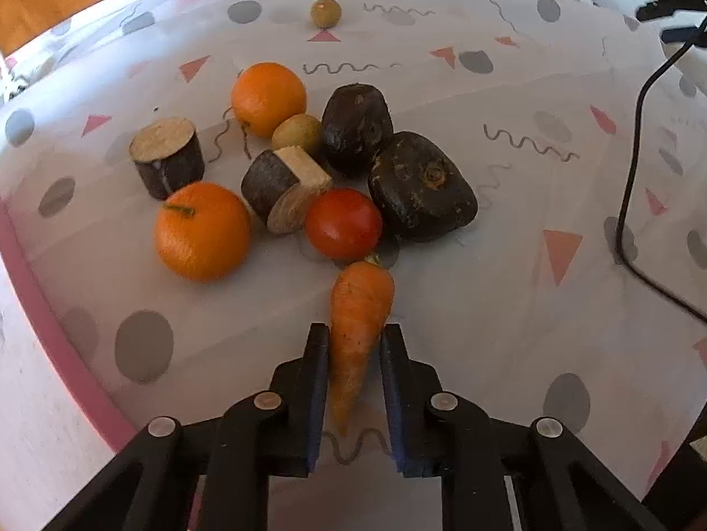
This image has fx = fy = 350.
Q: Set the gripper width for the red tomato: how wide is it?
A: 1.1 inches.
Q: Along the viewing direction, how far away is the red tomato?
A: 5.1 inches.
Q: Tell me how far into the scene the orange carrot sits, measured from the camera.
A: 4.6 inches.
